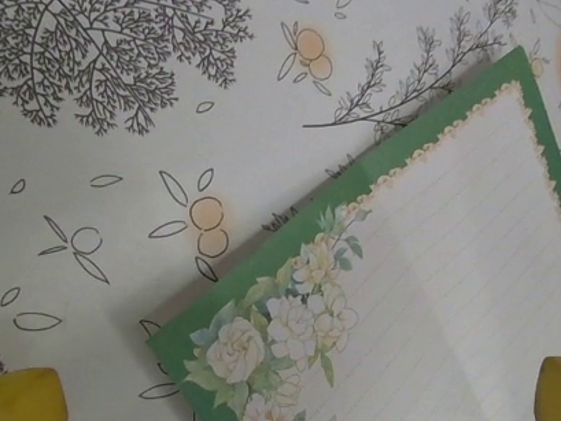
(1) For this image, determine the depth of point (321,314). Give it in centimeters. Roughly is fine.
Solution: 16cm
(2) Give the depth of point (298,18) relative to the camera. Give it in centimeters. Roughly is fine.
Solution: 16cm
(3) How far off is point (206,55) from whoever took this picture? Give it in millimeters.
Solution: 145mm
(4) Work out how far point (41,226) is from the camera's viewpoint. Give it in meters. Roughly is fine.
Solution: 0.12m
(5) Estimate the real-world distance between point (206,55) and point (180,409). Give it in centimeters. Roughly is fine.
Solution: 9cm
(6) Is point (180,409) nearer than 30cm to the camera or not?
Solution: Yes
